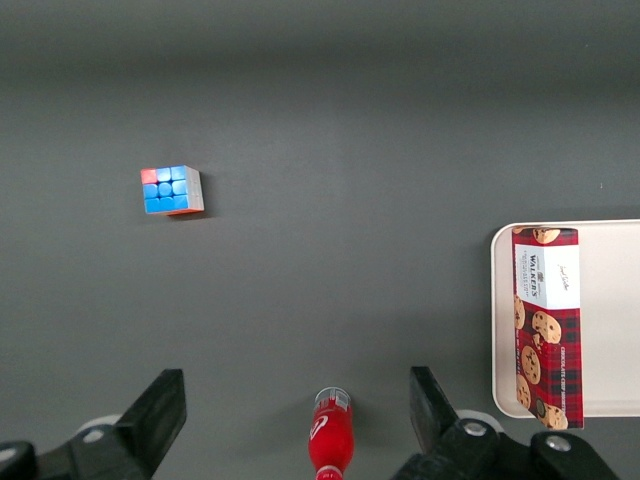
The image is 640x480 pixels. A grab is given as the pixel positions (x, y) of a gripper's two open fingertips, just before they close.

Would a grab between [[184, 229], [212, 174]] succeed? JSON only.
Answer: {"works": false, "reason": "slips"}

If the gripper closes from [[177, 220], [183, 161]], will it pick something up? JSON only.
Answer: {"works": true}

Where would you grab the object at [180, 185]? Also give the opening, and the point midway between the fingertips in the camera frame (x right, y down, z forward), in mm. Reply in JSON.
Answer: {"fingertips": [[161, 219], [188, 162]], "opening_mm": 83, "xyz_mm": [-194, -72, 509]}

